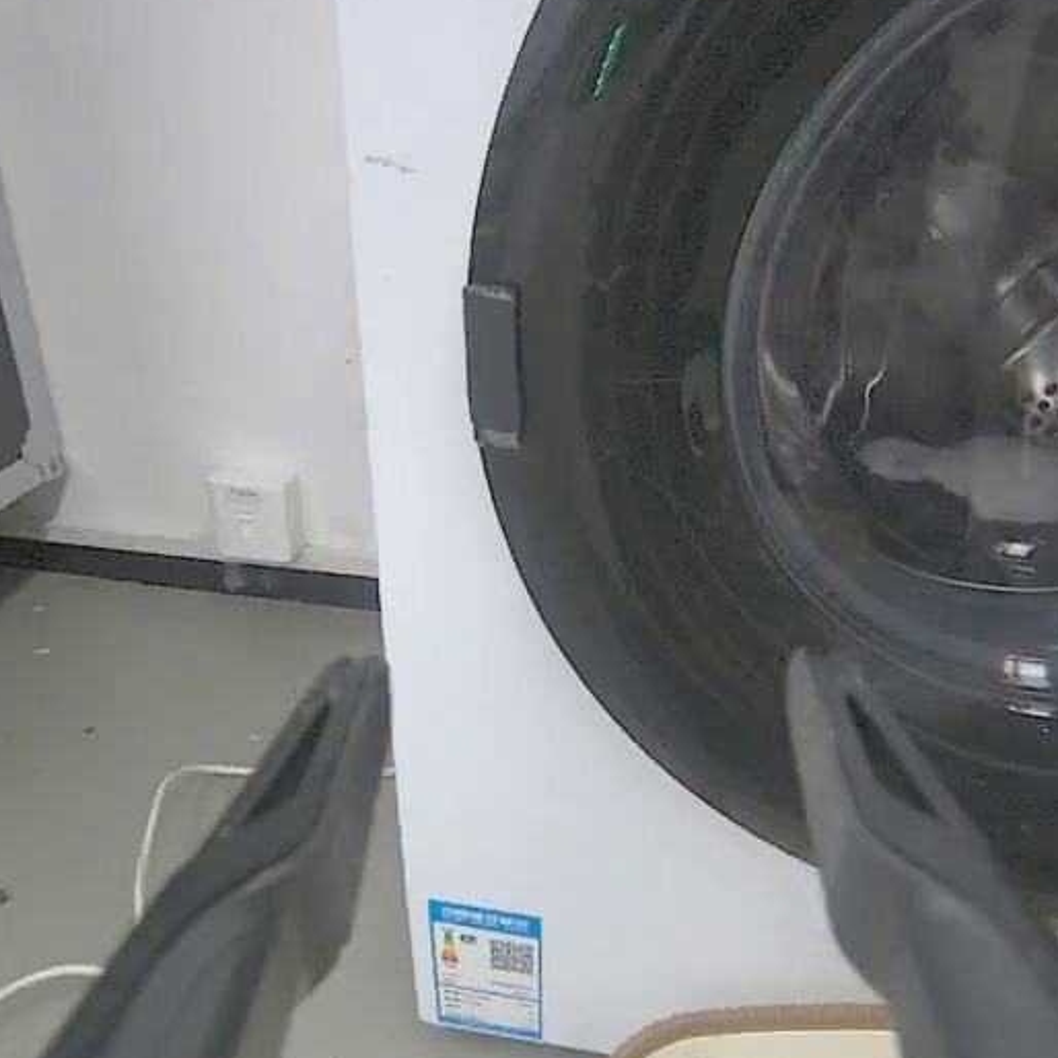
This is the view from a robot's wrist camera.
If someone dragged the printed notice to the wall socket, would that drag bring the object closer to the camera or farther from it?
Farther
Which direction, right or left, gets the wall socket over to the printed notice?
Right
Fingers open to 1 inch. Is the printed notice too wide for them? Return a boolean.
True
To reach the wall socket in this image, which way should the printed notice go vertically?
Up
